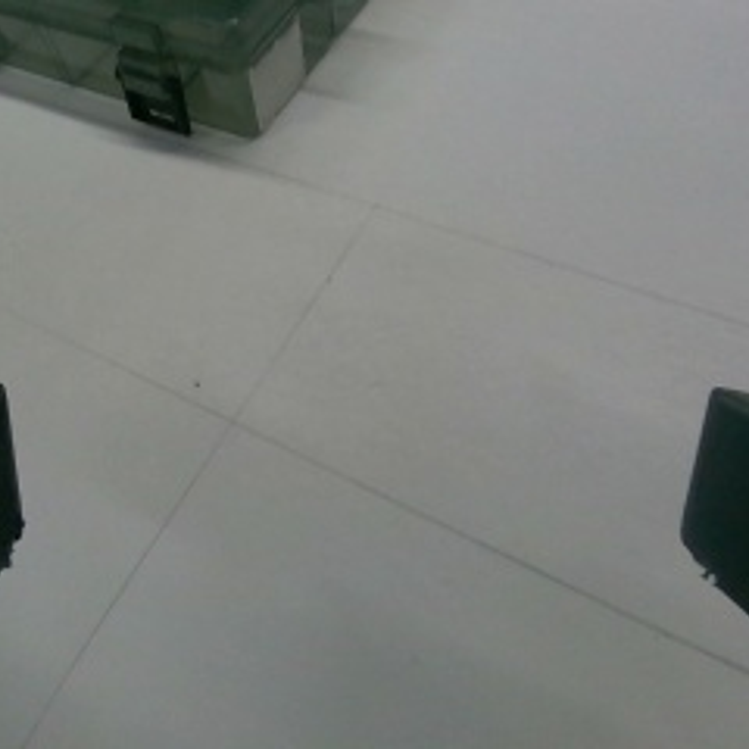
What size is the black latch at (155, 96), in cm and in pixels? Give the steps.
Actual size ≈ 3.0 cm
Endpoints: (139, 52), (167, 128)
Apparent size = √((167 − 139)² + (128 − 52)²) = 81 px
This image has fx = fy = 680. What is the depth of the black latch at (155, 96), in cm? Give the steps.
Depth = focal length × actual size / apparent size = 680 × 3.0 / 81 = 25.2 cm
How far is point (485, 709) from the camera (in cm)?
15.8
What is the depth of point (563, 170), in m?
0.235
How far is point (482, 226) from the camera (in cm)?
22.8
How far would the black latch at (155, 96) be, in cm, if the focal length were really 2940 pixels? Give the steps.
Depth = focal length × actual size / apparent size = 2940 × 3.0 / 81 = 108.9 cm
